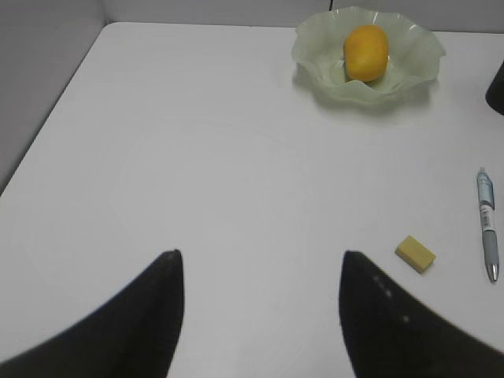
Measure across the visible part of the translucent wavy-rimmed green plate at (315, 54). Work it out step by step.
Actual span ≈ 19.6 cm
Opposite edges: (293, 48), (439, 69)
Span in pixels = √((439 - 293)² + (69 - 48)²) = 148 px
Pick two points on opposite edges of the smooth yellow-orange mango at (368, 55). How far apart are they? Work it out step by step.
Actual span ≈ 6.3 cm
Opposite edges: (343, 55), (388, 55)
Span in pixels = 388 - 343 = 45 px
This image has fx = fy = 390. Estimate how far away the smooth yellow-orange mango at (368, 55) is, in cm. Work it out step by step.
Distance = focal length × actual span / span in pixels = 390 × 6.3 / 45 = 54.6 cm
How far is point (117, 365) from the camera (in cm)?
6.9
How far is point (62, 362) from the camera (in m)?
0.064
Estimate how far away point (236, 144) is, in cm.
49.7
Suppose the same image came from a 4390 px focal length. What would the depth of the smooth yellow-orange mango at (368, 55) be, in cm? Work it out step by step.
Distance = focal length × actual span / span in pixels = 4390 × 6.3 / 45 = 614.6 cm
